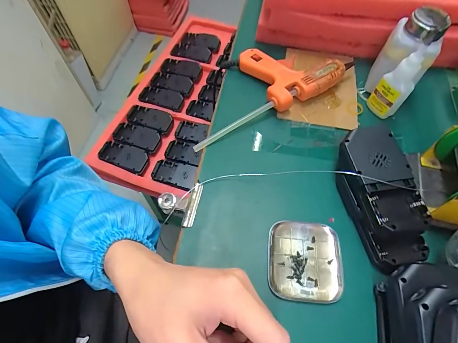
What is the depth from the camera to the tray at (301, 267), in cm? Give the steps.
Edges: (305, 222), (305, 302)
Physical span across the view: about 7.7 cm
Apparent span = 302 - 222 = 80 px
Focal length: about 270 px
Depth = focal length * physical span / apparent span = 270 * 7.7 / 80 = 26.0 cm
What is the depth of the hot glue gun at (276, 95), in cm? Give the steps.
Edges: (194, 145), (344, 74)
Physical span across the view: about 22.1 cm
Apparent span = sqrt((344 - 194)^2 + (145 - 74)^2) = 166 px
Depth = focal length * physical span / apparent span = 270 * 22.1 / 166 = 35.9 cm
